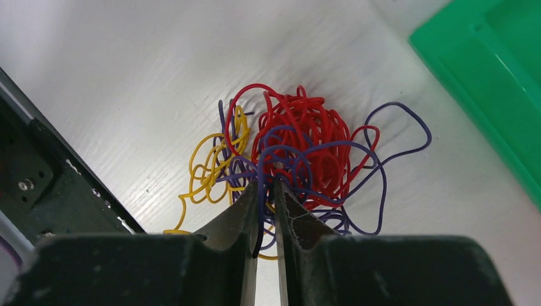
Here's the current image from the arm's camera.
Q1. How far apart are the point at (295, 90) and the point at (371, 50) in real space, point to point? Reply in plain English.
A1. Taking depth into account, the point at (295, 90) and the point at (371, 50) are 0.050 m apart.

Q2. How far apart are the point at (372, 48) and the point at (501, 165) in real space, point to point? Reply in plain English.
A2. Taking depth into account, the point at (372, 48) and the point at (501, 165) are 0.100 m apart.

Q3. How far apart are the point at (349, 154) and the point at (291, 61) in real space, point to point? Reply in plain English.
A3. Taking depth into account, the point at (349, 154) and the point at (291, 61) are 0.069 m apart.

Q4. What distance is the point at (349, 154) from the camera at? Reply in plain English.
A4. The point at (349, 154) is at a depth of 0.176 m.

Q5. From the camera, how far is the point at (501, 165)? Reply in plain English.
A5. Relative to the camera, the point at (501, 165) sits at a depth of 0.157 m.

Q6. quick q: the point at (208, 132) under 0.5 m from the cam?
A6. yep

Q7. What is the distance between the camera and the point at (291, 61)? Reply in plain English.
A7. Seen from the camera, the point at (291, 61) lies at a depth of 0.174 m.

